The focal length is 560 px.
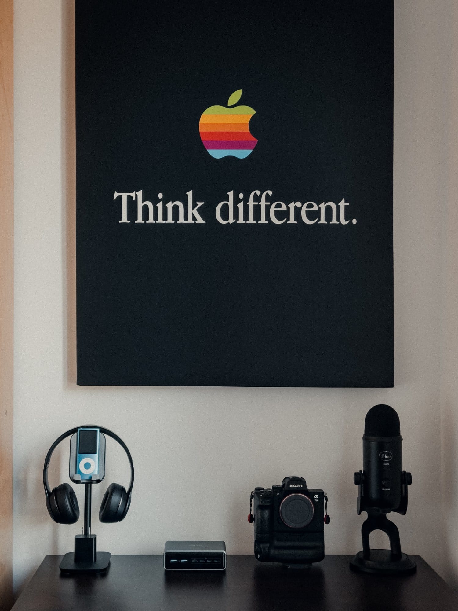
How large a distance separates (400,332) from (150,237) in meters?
0.75

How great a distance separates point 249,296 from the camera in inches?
61.6

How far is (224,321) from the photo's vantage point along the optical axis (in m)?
1.56

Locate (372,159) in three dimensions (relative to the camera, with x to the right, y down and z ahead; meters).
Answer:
(0.40, -0.41, 1.57)

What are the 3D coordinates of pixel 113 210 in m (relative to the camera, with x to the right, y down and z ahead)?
(-0.32, -0.27, 1.57)

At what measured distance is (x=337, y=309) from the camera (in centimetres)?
156

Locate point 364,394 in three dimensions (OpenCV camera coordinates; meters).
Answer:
(0.38, 0.25, 1.59)

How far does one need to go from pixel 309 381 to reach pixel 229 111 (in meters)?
0.78

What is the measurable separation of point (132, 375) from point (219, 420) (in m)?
0.28

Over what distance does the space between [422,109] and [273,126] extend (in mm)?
430

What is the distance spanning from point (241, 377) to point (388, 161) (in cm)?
73

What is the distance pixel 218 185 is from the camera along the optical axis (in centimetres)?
157

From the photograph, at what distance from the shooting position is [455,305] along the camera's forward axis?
59.0 inches

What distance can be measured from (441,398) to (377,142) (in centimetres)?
74

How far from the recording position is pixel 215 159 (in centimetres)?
157

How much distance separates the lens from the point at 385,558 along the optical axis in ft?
4.64

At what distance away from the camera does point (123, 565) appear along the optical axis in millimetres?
1457

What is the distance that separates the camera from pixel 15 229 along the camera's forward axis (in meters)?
1.59
